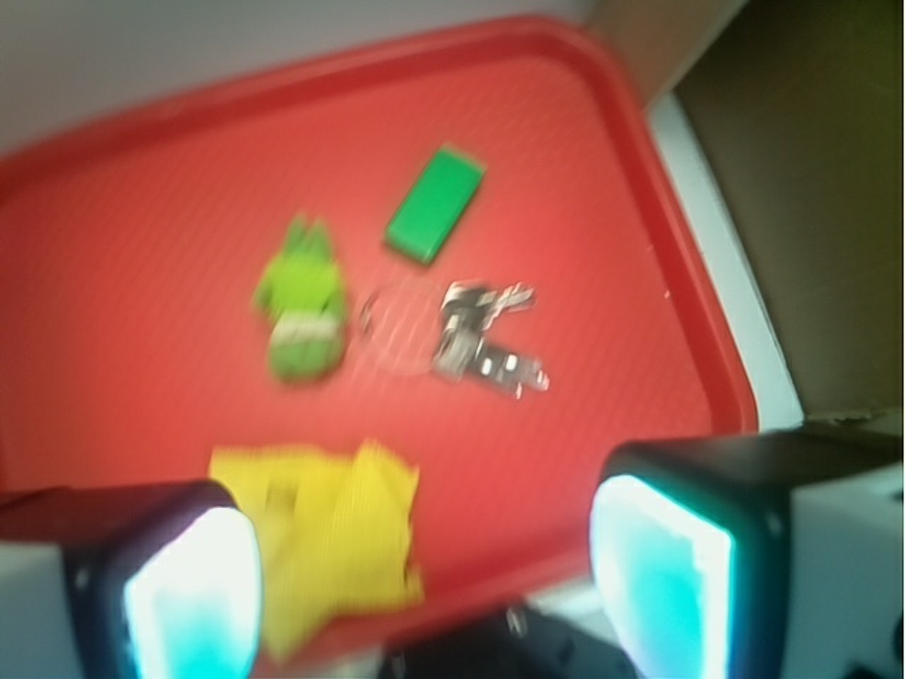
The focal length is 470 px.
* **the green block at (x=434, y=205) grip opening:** 31 mm.
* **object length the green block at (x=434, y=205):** 66 mm.
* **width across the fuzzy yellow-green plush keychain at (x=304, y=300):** 43 mm.
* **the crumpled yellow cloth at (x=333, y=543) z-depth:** 222 mm.
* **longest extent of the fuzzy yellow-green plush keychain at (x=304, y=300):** 72 mm.
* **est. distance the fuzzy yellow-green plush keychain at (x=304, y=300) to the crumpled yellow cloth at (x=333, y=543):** 117 mm.
